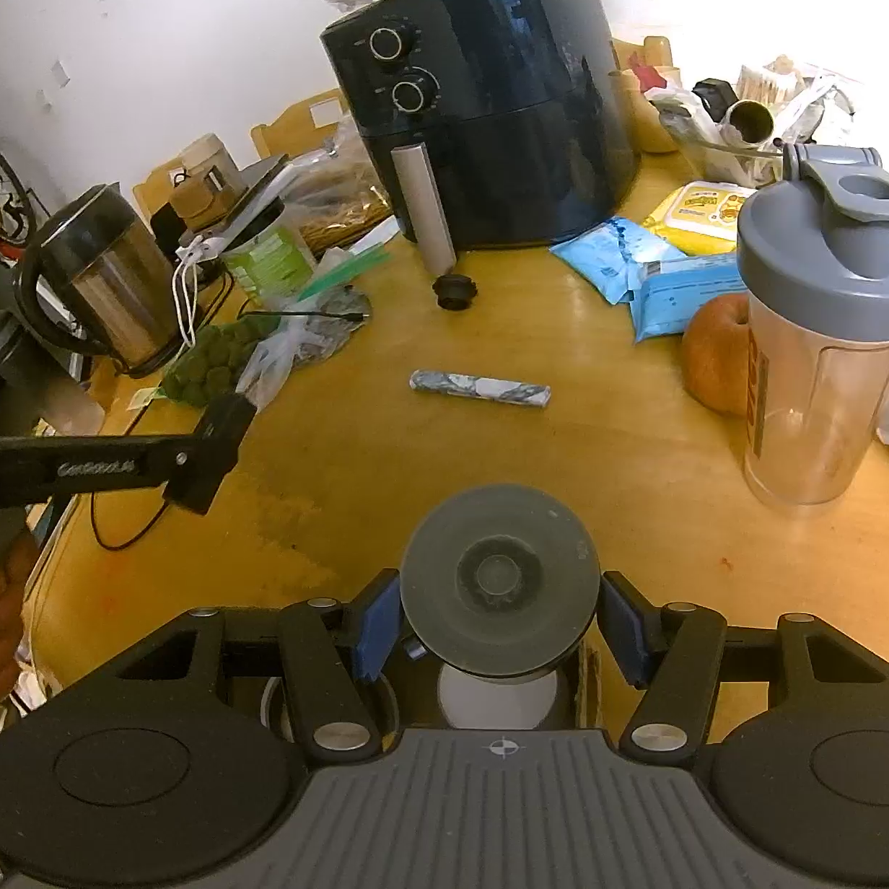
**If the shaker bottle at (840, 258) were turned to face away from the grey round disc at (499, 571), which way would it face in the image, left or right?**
Right

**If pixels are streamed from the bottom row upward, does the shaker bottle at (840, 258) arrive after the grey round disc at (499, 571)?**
Yes

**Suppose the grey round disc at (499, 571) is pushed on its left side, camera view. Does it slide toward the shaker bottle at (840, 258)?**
Yes

